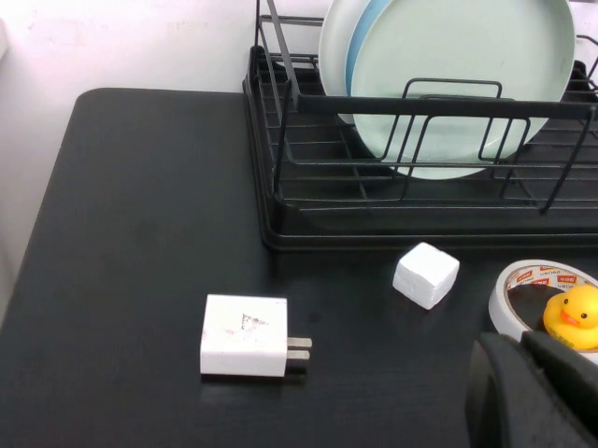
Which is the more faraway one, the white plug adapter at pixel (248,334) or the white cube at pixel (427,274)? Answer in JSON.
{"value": "white cube"}
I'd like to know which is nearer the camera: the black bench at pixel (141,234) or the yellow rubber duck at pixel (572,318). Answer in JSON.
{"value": "yellow rubber duck"}
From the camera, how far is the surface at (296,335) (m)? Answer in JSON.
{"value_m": 0.383}
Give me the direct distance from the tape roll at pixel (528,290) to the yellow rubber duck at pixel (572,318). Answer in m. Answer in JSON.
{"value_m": 0.058}
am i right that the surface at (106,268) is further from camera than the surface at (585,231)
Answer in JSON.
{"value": false}
